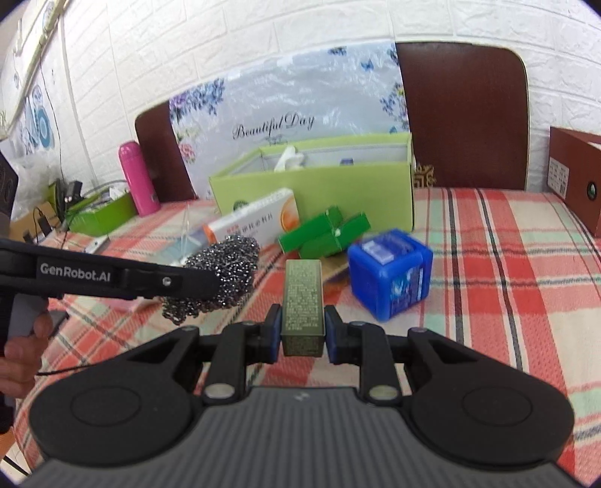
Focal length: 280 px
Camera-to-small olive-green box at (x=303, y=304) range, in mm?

~130mm

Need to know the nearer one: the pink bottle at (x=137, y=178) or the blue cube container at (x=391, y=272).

The blue cube container

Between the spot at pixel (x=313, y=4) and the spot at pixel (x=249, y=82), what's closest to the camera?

The spot at pixel (x=313, y=4)

